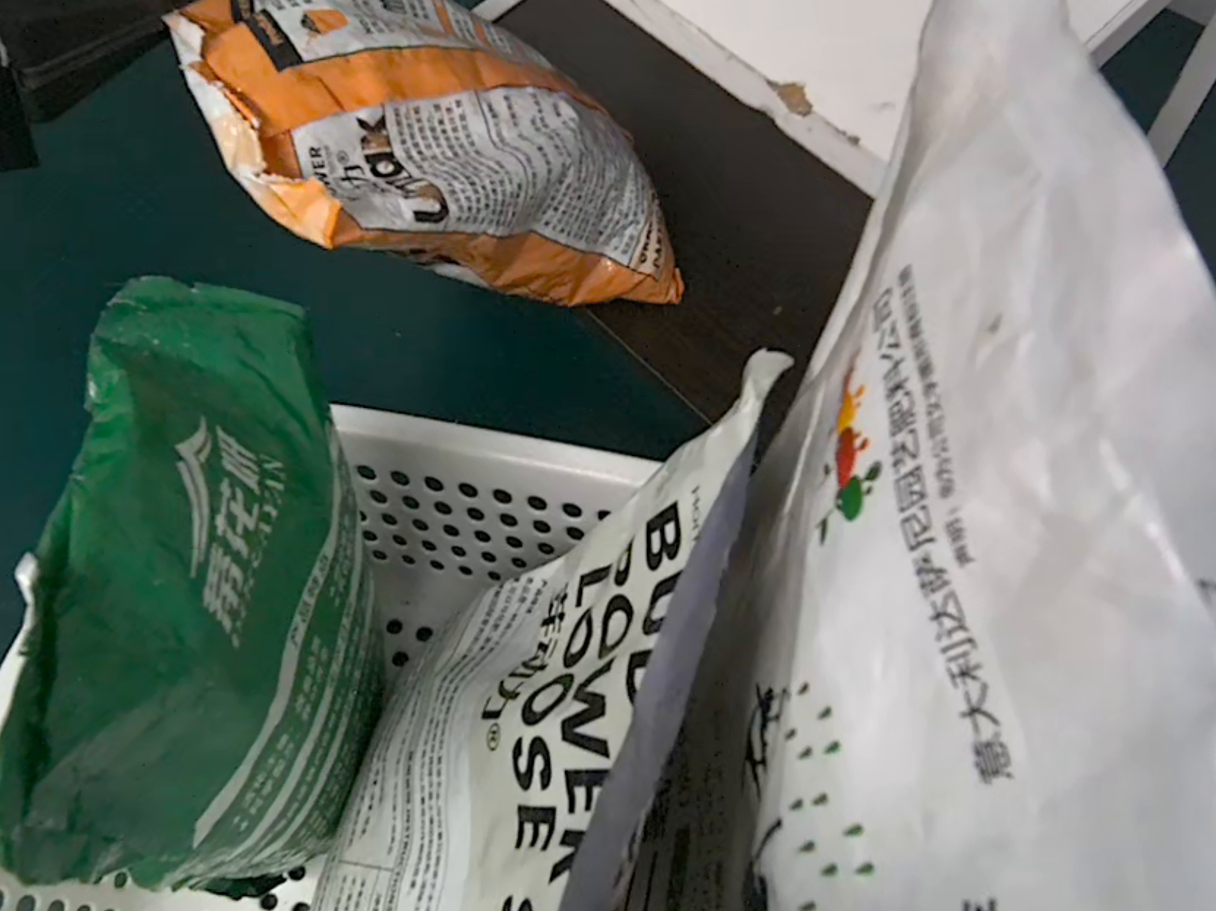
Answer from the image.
Before I go further, how long is the orange fertilizer bag seen at column 407, row 132? Spell it out. Six inches
Report the depth value at the green bag seen at column 202, row 651. Spell it out. Eight inches
Camera distance of the white bag seen at column 1041, row 784? Spell it out. Four inches
Please tell me the depth of the orange fertilizer bag seen at column 407, row 132 as seen from the camera. Spell it out. Twelve inches
